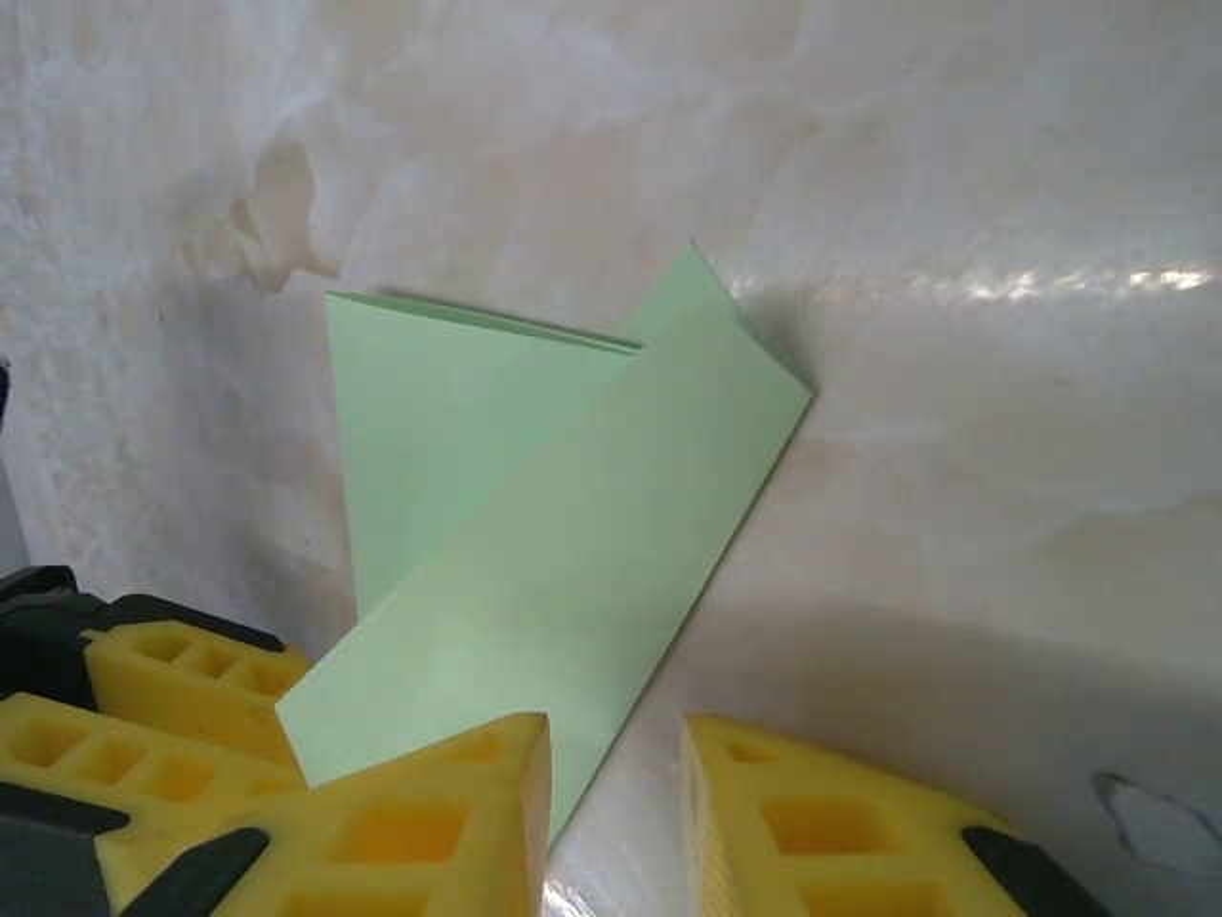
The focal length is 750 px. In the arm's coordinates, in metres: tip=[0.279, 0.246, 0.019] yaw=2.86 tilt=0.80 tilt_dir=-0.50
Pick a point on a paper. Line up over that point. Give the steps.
Paper: at (554, 600)
Spot straight below the gripper: (669, 715)
Offset right in the image: about -0.012 m
Offset up in the image: about 0.016 m
Image right, in the arm's axes = (cos(yaw), sin(yaw)) = (cos(2.86), sin(2.86)) = (-0.961, 0.278)
Image up, in the arm's axes = (-sin(yaw), cos(yaw)) = (-0.278, -0.961)
Move = offset right * image right + offset up * image up = -0.012 * (-0.961, 0.278) + 0.016 * (-0.278, -0.961) = (0.007, -0.019) m
Goal = tip + move = (0.279, 0.246) + (0.007, -0.019) = (0.286, 0.227) m
Distance to move = sqrt(0.007^2 + (-0.019)^2) = 0.02025 m
Already lined up (within 0.02 m)? 0.02025 >= 0.02, so no
